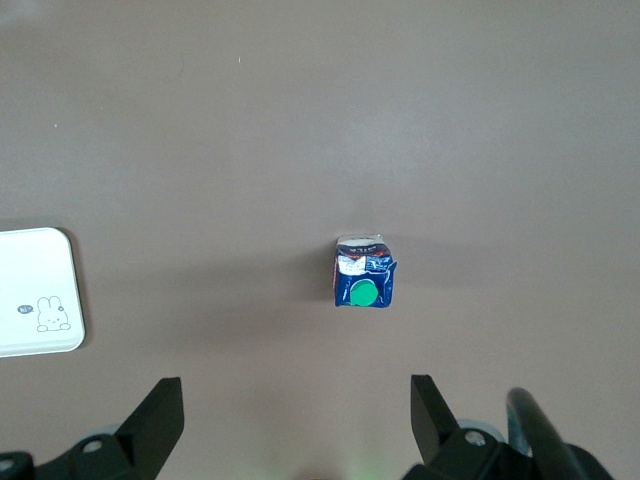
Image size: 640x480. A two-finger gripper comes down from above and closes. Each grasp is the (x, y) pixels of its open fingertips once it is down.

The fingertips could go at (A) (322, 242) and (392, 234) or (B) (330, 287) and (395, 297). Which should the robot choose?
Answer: B

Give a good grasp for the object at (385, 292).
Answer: [[329, 276], [400, 279]]

